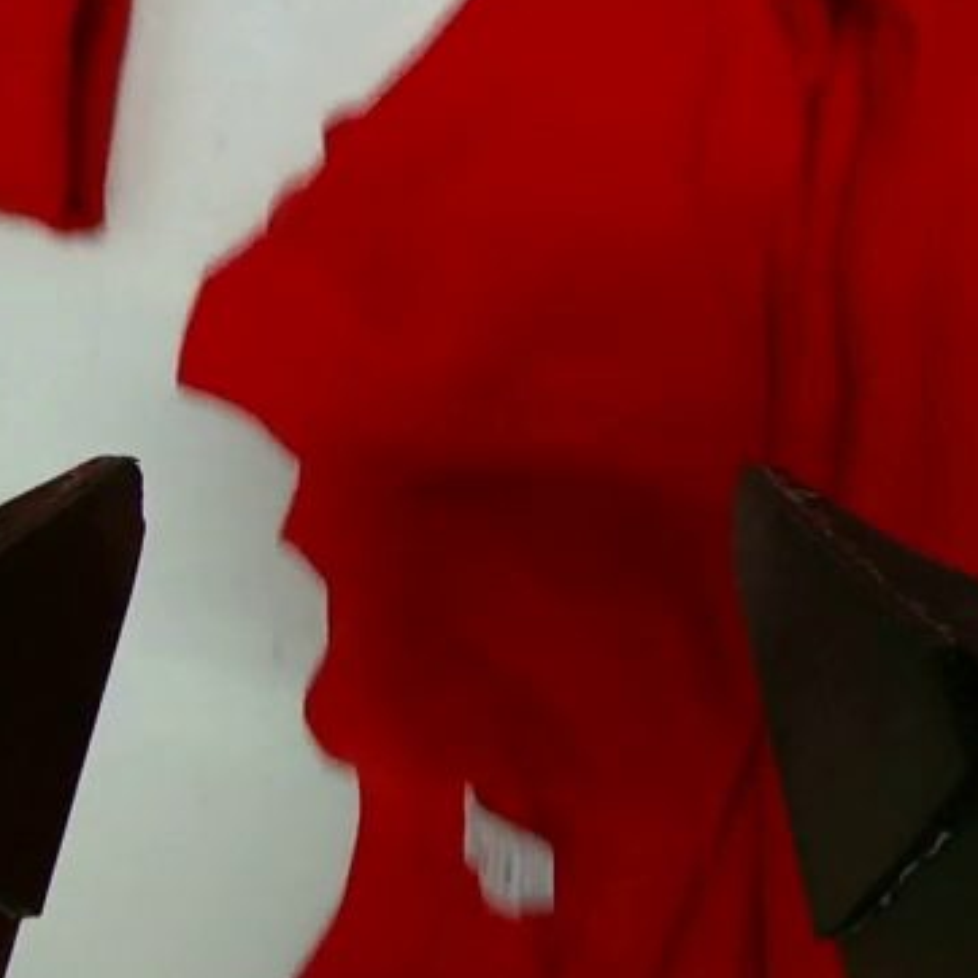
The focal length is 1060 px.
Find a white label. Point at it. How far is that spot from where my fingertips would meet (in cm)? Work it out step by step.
Where the fingertips would meet: pixel (430, 486), depth ≈ 14.9 cm
White label: pixel (509, 857), depth ≈ 26.2 cm
Ahead = object depth − fingertip depth = 26.2 − 14.9 = 11.3 cm
Right of the fingertips ≈ 1.5 cm
Down from the fingertips ≈ 10.5 cm
Straight-line distance = √(ahead² + right² + down²) = √(11.3² + 1.5² + 10.5²) = 15.5 cm
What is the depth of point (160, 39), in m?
0.267
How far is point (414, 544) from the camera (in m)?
0.252
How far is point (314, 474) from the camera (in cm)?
25.5
